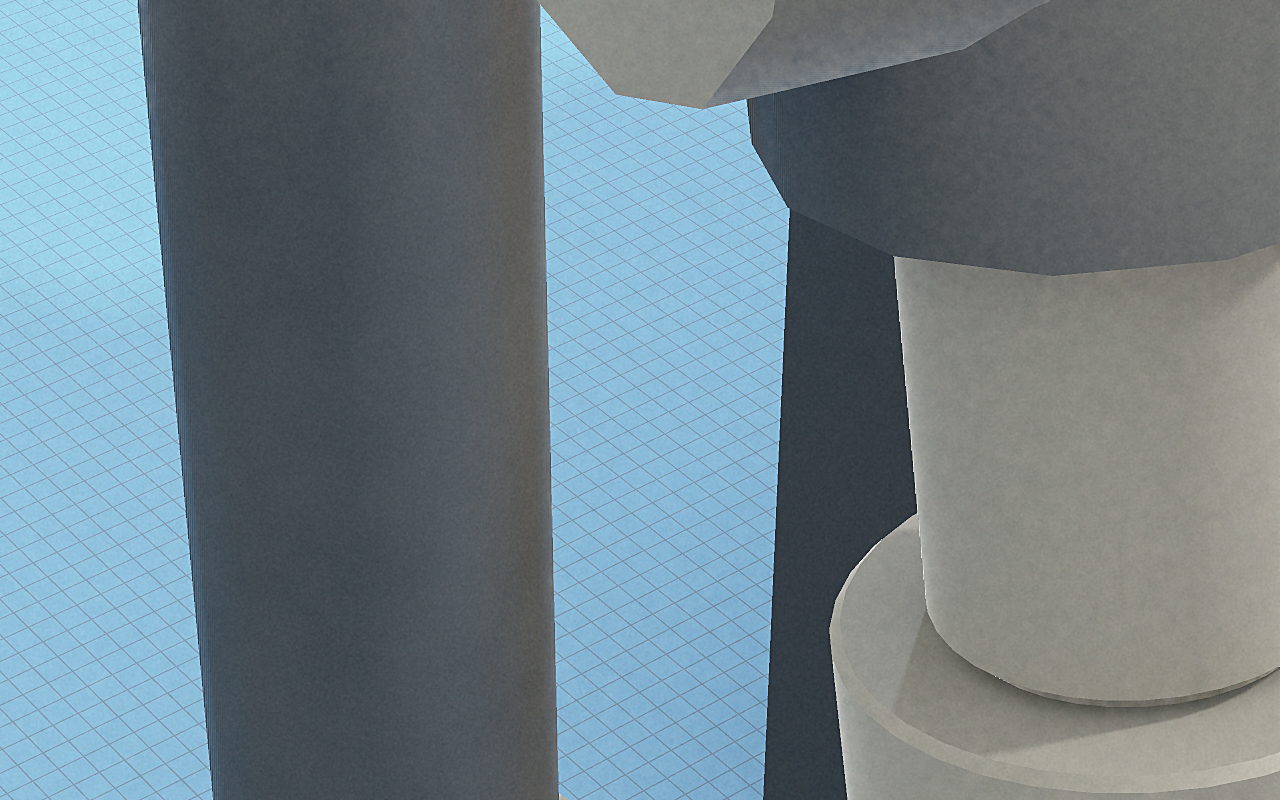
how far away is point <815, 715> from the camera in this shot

1053 mm.

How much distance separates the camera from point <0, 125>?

1476 mm.

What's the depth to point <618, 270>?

1398 mm.

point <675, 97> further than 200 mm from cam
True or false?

True.

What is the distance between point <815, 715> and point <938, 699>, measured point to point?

624 mm.

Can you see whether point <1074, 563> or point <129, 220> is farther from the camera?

Point <129, 220>.

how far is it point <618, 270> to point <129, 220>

195 mm.

